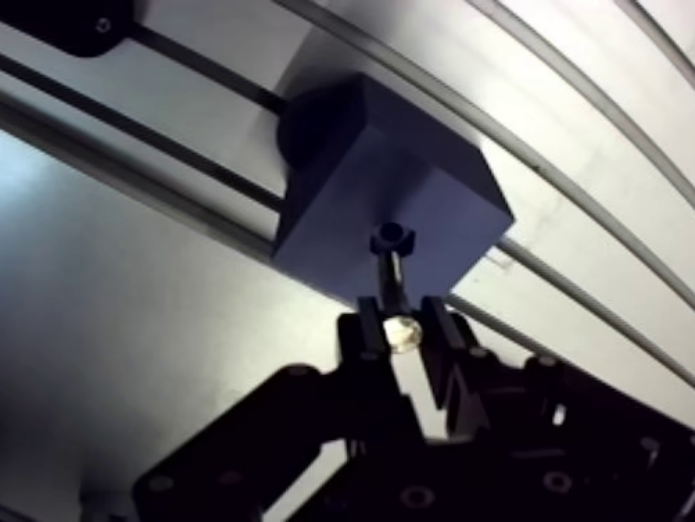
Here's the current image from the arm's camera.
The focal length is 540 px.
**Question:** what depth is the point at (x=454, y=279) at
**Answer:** 0.229 metres

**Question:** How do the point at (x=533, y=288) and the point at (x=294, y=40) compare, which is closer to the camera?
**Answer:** The point at (x=294, y=40)

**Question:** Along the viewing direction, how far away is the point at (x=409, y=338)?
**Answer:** 0.171 metres

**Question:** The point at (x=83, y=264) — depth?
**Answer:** 0.298 metres

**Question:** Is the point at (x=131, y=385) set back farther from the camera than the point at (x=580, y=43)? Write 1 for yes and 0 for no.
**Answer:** 1

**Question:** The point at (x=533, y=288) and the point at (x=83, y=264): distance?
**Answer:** 0.279 metres

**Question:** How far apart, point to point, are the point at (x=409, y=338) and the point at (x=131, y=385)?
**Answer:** 0.272 metres

